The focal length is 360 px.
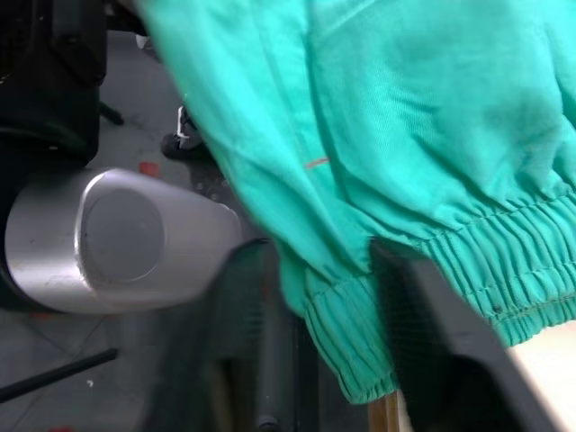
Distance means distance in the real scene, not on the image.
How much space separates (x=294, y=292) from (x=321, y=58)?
6.9 centimetres

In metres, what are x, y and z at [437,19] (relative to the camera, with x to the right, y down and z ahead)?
(0.042, -0.055, 0.095)

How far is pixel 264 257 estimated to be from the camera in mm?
88

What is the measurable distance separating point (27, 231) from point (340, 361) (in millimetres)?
188

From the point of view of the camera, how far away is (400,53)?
0.323ft

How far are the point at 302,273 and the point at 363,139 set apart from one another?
42 millimetres

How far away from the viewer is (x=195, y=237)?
0.253m

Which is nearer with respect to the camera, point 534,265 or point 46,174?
point 534,265

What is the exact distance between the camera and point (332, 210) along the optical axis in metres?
0.102

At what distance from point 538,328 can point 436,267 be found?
0.050 metres

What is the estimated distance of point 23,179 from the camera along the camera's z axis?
212 millimetres

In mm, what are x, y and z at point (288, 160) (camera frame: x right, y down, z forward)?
(1, -15, 95)

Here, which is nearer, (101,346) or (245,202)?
(245,202)

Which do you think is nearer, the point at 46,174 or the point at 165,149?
the point at 46,174

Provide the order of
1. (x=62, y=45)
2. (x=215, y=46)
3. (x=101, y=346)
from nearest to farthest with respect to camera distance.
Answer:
(x=215, y=46)
(x=62, y=45)
(x=101, y=346)

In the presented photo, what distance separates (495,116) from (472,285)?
4.7 centimetres

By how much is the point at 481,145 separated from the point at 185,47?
8.4cm

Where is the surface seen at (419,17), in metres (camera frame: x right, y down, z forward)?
(0.038, -0.056, 0.096)

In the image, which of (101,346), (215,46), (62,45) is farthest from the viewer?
(101,346)

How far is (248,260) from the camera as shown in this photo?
8.4cm

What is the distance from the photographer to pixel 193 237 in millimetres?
251

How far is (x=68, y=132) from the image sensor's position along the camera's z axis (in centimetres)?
23.2

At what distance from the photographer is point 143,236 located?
0.728 feet
